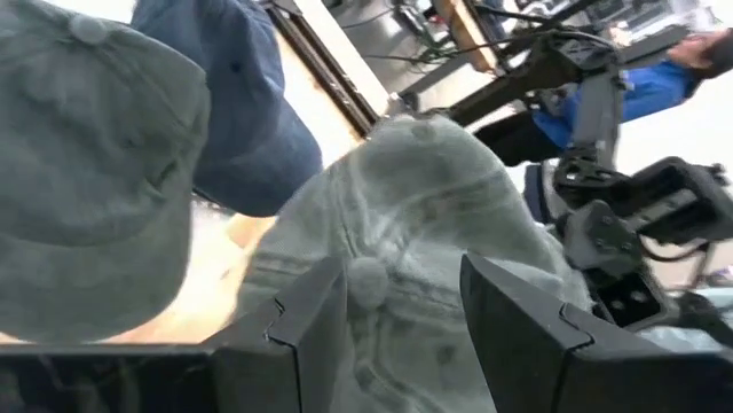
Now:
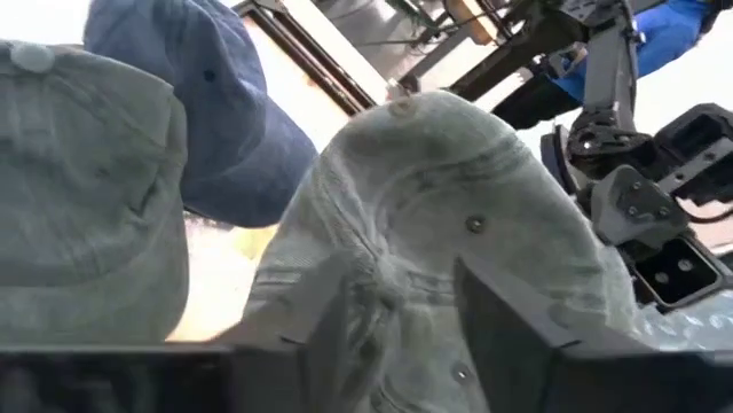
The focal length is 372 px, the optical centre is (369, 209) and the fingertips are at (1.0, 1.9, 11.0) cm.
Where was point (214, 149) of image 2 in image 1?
[230, 137]
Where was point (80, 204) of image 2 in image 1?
[105, 172]
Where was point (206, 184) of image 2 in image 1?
[217, 168]
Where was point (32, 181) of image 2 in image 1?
[67, 145]
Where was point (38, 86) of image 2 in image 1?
[87, 56]
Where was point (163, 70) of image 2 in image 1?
[195, 57]
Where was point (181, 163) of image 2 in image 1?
[200, 145]
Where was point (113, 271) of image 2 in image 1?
[126, 238]
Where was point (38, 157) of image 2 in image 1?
[75, 122]
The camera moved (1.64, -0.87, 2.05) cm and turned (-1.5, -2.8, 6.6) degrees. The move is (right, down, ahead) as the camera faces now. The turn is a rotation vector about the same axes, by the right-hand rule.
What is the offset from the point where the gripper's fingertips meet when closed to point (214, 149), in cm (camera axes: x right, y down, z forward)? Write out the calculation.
Same point in image 1: (230, 137)
Lens distortion: small
Corrected for the turn = (230, 137) rotated by (1.5, 2.8, -6.6) degrees = (242, 143)
Parallax in x = 242 − 214 = 28 px
Pixels from centre = 242 − 369 = -127 px
Depth = (focal length × move right − pixels from centre × move ahead) / parallax = (372 × 1.64 − (-127) × 2.05) / 28 = (610.08 − (-260.35)) / 28 = 870.43 / 28 = 31.1 cm
Right of the camera = (x − centre x) × depth / focal length = (214 − 369) × 31.1 / 372 = -13.0 cm
Down from the camera = (y − centre y) × depth / focal length = (149 − 209) × 31.1 / 372 = -5.0 cm
From the fingertips = (right, down, depth) − fingertips = (-13.0, -5.0, 31.1) − (1.0, 1.9, 11.0) = (-14.0, -6.9, 20.1) cm
Between the fingers? no
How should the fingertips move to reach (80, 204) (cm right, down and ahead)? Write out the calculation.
Same point in image 1: (105, 172)
Lens distortion: small
Corrected for the turn = (105, 172) rotated by (1.5, 2.8, -6.6) degrees = (128, 192)
Parallax in x = 128 − 80 = 48 px
Pixels from centre = 128 − 369 = -241 px
Depth = (focal length × move right − pixels from centre × move ahead) / parallax = (372 × 1.64 − (-241) × 2.05) / 48 = (610.08 − (-494.05)) / 48 = 1104.13 / 48 = 23.0 cm
Right of the camera ≈ -18.1 cm
Down from the camera ≈ -0.3 cm
From the fingertips = (right, down, depth) − fingertips = (-18.1, -0.3, 23.0) − (1.0, 1.9, 11.0) = (-19.1, -2.2, 12.0) cm
Between the fingers? no
